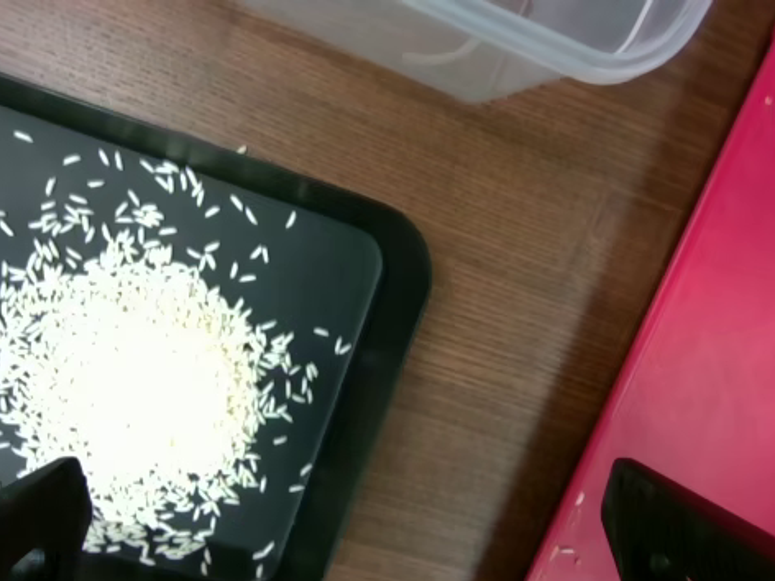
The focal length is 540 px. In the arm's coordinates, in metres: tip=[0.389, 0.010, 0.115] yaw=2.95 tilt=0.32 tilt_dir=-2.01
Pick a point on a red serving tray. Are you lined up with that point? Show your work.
Red serving tray: pixel (741, 407)
Where the gripper would land: (323, 335)
Error right in the picture ≈ 0.193 m
Error up in the picture ≈ -0.037 m
Picture right, in the arm's axes = (cos(yaw), sin(yaw)) = (cos(2.95), sin(2.95)) = (-0.982, 0.190)
Picture up, in the arm's axes = (-sin(yaw), cos(yaw)) = (-0.190, -0.982)
Move = error right × picture right + error up × picture up = 0.193 × (-0.982, 0.190) + (-0.037) × (-0.190, -0.982) = (-0.182, 0.073) m
New position = tip + move = (0.389, 0.010) + (-0.182, 0.073) = (0.207, 0.083) m
Distance to move = √((-0.182)² + 0.073²) = 0.196 m
Lined up (within 0.02 m)? 0.196 ≥ 0.02, so no
